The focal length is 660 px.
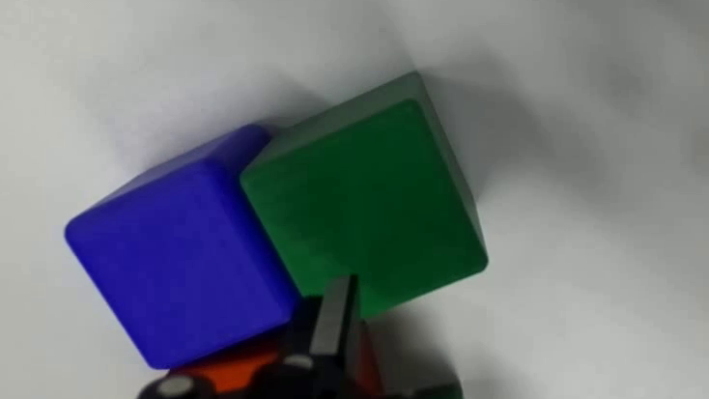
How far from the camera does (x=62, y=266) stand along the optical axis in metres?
0.242

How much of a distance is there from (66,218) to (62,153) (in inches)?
0.92

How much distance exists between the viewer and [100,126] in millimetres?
224

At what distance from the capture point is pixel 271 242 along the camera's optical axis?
0.180m

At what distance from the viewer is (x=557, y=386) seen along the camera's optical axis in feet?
0.779

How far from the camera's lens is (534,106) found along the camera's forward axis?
20.6 cm

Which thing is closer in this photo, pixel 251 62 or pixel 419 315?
pixel 251 62

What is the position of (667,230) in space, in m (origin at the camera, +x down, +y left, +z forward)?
(0.010, -0.106, 0.214)

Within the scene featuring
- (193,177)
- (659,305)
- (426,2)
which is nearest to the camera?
(193,177)

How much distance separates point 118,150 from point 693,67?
0.186 m

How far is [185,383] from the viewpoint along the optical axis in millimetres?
108

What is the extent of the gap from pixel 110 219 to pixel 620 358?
17.6cm

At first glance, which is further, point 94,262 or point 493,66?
point 493,66

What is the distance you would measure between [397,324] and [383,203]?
8.0 cm

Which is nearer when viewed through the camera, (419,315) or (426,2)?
(426,2)

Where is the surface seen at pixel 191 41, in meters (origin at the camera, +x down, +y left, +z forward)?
(-0.049, 0.050, 0.212)

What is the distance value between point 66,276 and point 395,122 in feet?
0.478

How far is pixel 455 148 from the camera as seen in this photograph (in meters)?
0.214

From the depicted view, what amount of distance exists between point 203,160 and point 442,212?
0.206 feet

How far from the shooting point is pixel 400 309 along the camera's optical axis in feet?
0.767

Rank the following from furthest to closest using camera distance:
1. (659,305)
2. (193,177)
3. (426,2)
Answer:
(659,305), (426,2), (193,177)

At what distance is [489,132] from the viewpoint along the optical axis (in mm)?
211

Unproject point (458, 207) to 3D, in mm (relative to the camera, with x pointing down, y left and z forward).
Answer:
(2, -27, 167)
